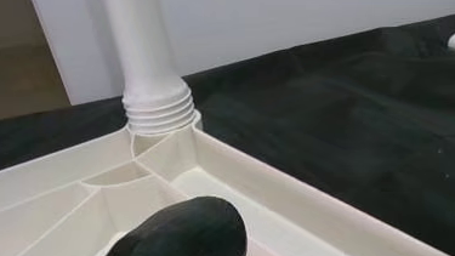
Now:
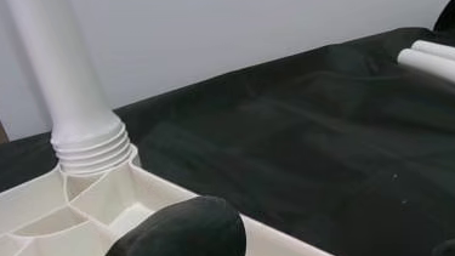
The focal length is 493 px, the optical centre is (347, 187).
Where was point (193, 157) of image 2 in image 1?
[245, 126]
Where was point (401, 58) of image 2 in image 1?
[451, 43]
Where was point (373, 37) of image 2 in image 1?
[423, 20]
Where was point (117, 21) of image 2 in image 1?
out of view
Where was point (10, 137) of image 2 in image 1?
[77, 101]
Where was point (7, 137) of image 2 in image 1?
[75, 101]
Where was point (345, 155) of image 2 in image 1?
[391, 131]
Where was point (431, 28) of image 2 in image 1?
out of view
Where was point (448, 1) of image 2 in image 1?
out of view
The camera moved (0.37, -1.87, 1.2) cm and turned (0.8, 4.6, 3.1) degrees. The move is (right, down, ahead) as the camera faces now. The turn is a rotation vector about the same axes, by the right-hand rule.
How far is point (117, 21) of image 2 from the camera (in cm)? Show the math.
Same point in image 1: out of view, so can't triangulate
Estimated depth ≈ 52.7 cm
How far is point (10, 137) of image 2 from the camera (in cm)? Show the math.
Same point in image 1: (77, 101)
Lens distortion: too large to triangulate
Estimated depth ≈ 50.9 cm
